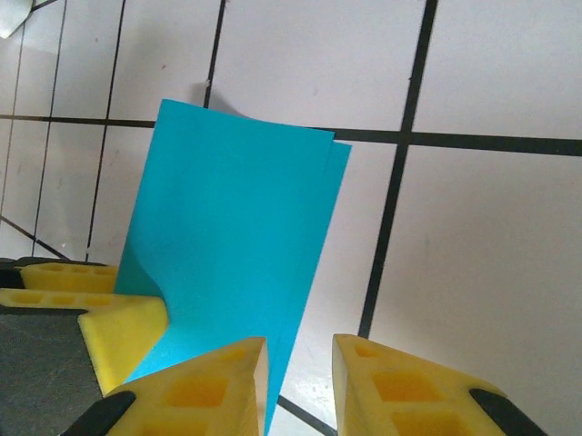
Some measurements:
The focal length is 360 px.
The depth of the surface at (96, 67) is 0.24m.
As far as I can tell, the surface at (566, 212) is 0.09m from the camera.
The surface at (110, 47) appears at a camera distance of 0.23m.
Measured point to point, the surface at (356, 371) and the surface at (96, 67) are 0.26m apart.
Looking through the camera, the surface at (580, 239) is about 0.08m away.
